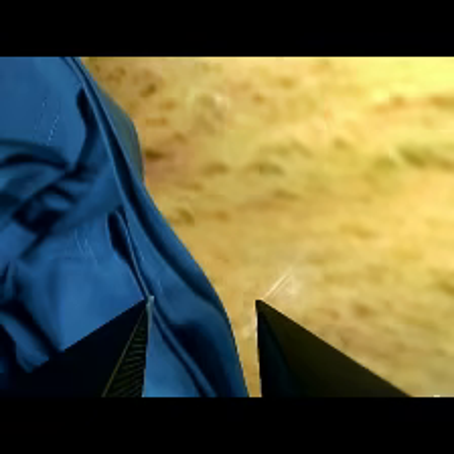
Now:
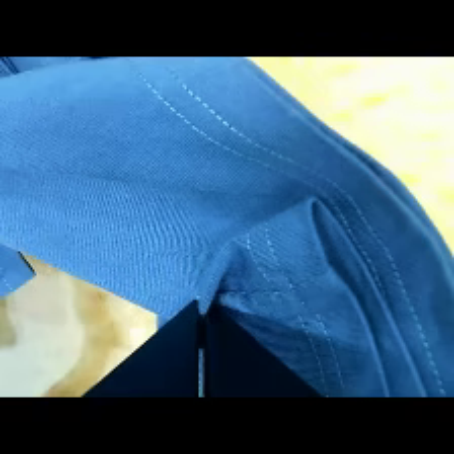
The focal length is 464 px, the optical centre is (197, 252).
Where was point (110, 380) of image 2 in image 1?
on the gripper
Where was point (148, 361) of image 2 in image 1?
on the gripper
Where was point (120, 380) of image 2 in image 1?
on the gripper
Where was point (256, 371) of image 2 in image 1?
on the gripper
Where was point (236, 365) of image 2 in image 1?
on the gripper
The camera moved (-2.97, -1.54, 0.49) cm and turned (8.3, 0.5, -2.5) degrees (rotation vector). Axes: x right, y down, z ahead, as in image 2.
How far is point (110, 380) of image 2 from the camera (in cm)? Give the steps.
Match in image 1: it moves with the camera, so can't triangulate
Depth ≈ 13.1 cm
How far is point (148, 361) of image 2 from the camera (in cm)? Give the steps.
Match in image 1: it moves with the camera, so can't triangulate
Depth ≈ 13.9 cm
